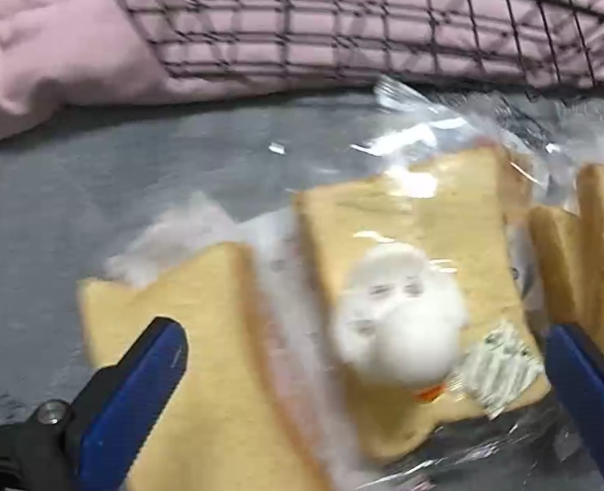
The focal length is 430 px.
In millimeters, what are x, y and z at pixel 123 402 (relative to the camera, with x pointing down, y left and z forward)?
(34, 38, 80)

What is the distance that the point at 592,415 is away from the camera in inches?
2.80

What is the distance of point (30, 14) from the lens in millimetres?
197

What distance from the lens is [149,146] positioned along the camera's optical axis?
0.692ft

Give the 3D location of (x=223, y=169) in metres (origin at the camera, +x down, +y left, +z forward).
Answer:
(-0.039, 0.041, 0.216)

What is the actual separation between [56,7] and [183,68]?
10.3cm

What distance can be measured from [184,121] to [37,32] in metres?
0.116

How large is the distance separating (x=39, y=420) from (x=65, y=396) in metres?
0.123

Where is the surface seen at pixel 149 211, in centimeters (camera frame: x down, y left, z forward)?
(-1.5, 7.7, 20.3)

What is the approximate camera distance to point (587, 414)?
7.4 centimetres

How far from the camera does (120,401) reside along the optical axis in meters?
0.078

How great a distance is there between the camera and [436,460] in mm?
182

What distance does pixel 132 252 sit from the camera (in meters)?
0.196

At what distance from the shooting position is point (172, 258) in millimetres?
200

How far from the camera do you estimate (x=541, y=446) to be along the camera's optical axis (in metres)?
0.189
